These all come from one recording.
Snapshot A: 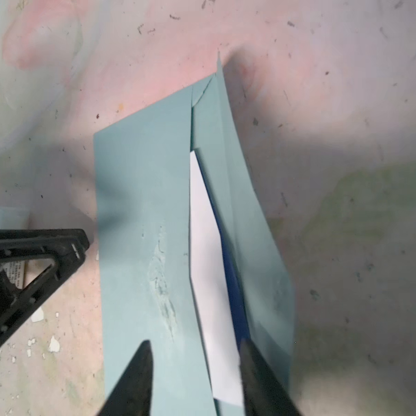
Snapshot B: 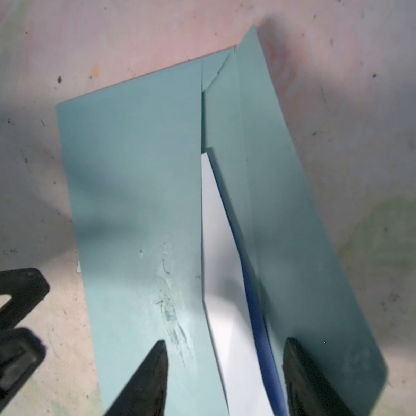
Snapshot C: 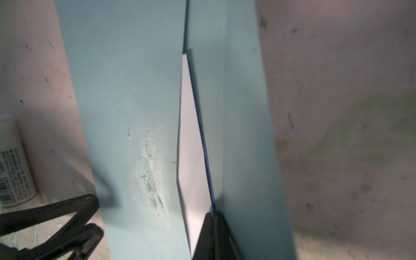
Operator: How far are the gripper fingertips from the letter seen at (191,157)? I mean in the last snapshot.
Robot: 4.0cm
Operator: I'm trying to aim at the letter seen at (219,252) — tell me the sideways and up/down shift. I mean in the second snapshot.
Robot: Left: 0.0cm, up: 2.0cm
